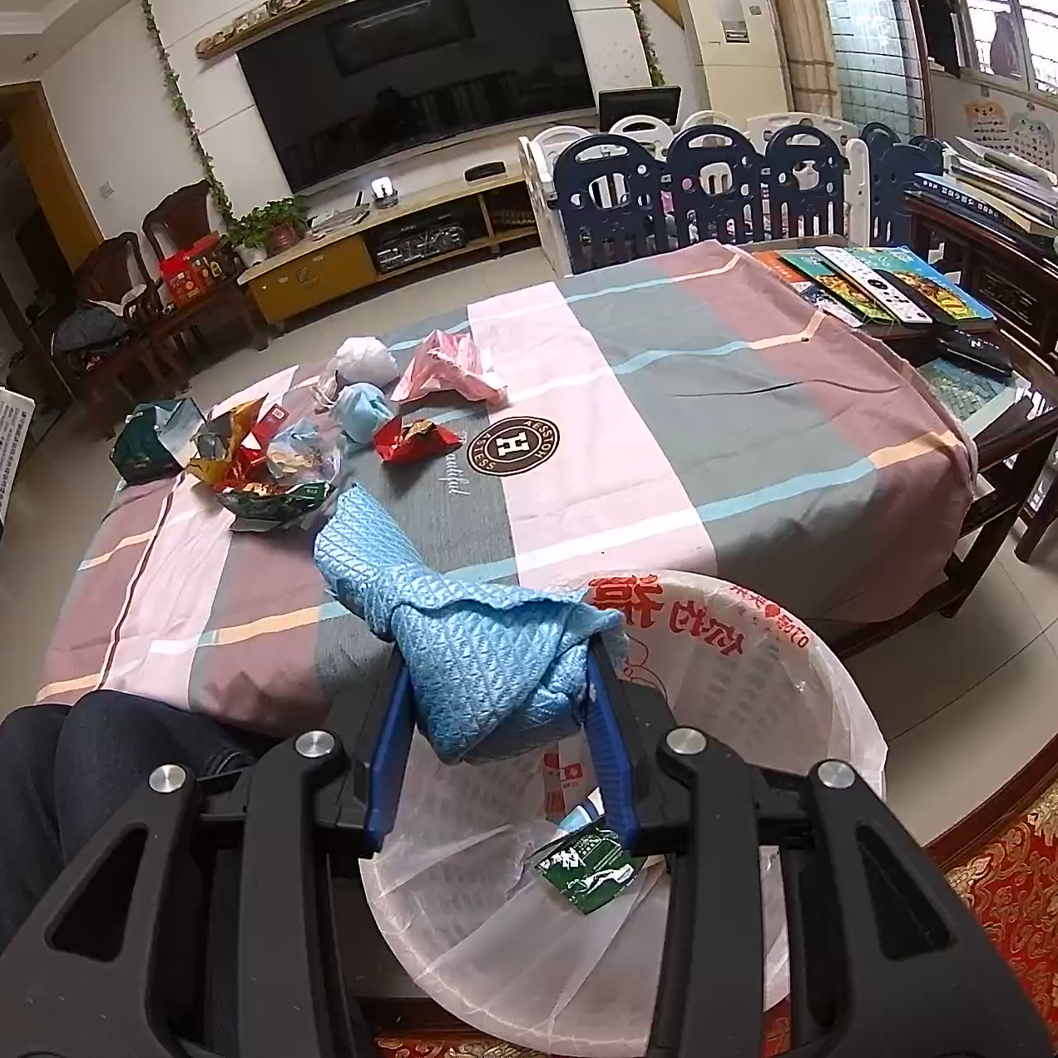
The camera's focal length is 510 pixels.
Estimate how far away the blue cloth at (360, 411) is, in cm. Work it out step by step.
Actual size ≈ 5.5 cm
Opposite edges: (343, 431), (380, 390)
Apparent size = √((380 - 343)² + (431 - 390)²) = 55 px
Depth = focal length · actual size / apparent size = 510 · 5.5 / 55 = 51.0 cm
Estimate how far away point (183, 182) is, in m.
1.981
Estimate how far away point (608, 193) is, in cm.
136.8
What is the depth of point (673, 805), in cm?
6.3
